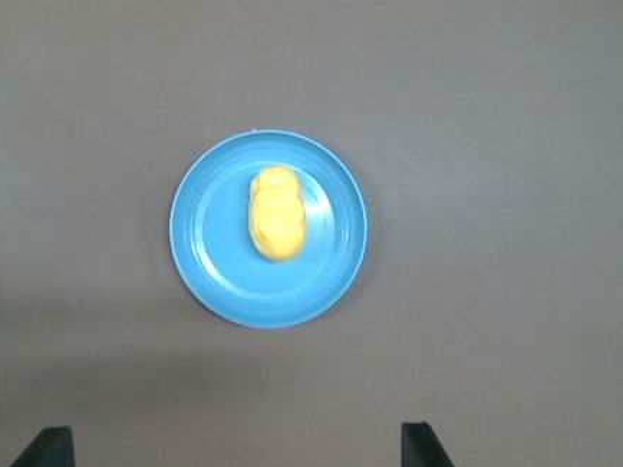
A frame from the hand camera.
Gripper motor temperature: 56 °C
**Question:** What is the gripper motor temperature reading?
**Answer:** The gripper motor temperature is 56 °C.

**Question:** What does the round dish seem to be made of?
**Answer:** Shiny plastic, it seems

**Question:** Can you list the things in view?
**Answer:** A blue plate, a lumpy yellow object, and the dark tips of a gripper.

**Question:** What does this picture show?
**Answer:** A blue plate with a lumpy yellow object on it sits on a plain grey-brown surface, with two dark gripper tips at the bottom edge.

**Question:** At what distance from the camera does the plate at (208, 267) appear? Write numbers in words.
**Answer:** Fifty-six centimetres

